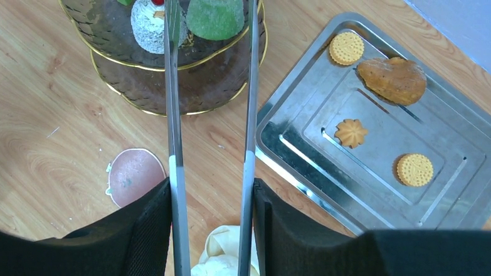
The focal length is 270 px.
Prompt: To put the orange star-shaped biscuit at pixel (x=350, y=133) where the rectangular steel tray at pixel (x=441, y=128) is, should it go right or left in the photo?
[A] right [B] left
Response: A

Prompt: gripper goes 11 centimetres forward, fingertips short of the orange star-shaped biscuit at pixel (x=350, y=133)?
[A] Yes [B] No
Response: A

